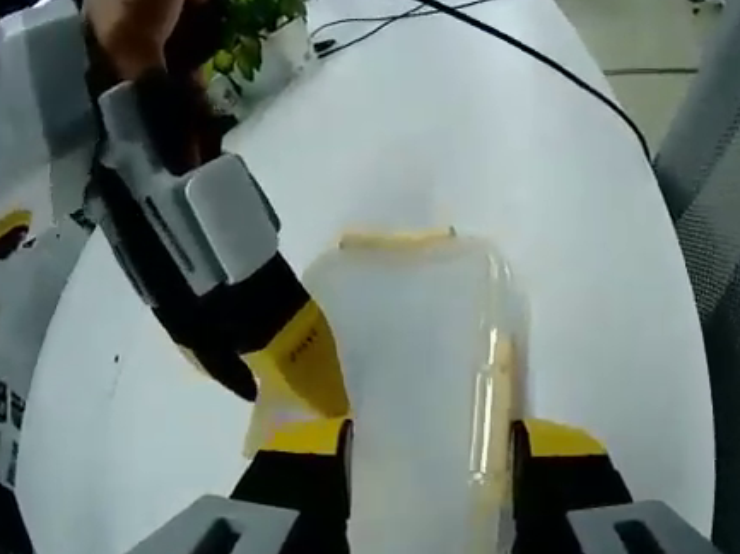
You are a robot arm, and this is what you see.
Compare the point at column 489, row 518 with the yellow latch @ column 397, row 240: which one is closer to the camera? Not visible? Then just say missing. point at column 489, row 518
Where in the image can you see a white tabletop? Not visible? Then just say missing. column 457, row 122
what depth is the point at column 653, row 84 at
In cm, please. 124.3
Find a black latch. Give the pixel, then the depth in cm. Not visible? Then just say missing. missing
